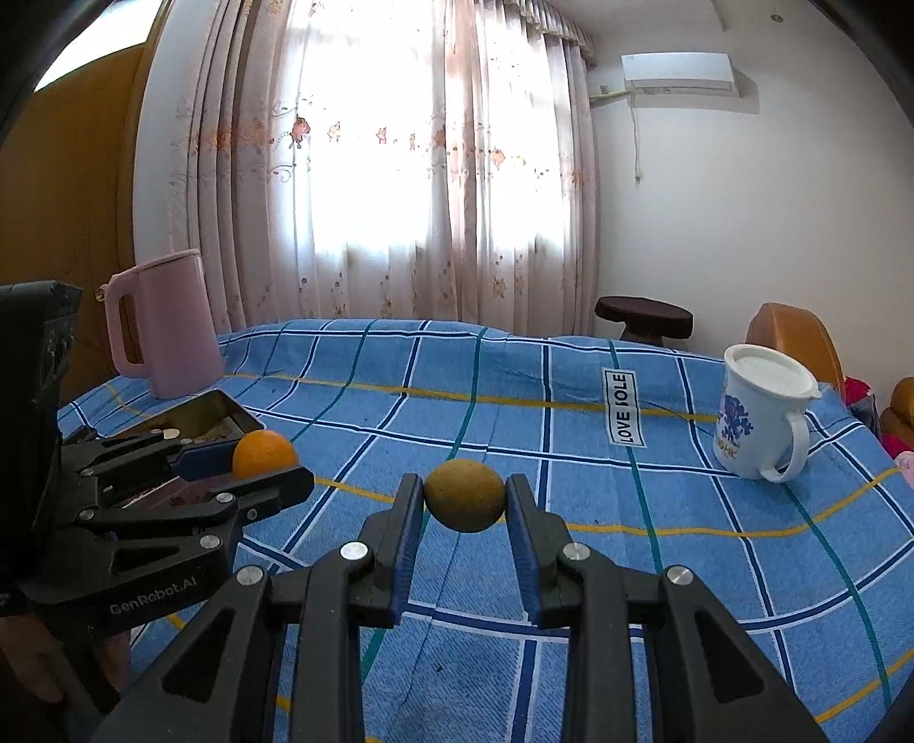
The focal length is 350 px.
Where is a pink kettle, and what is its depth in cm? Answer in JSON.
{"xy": [182, 359], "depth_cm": 39.9}
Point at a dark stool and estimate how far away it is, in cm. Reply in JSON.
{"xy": [652, 320], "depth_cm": 168.4}
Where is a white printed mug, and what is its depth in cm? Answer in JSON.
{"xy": [750, 419], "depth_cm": 21.2}
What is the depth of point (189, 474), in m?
0.134
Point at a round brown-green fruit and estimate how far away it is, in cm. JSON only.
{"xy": [464, 494], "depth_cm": 10.9}
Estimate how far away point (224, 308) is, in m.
0.872
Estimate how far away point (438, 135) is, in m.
1.139
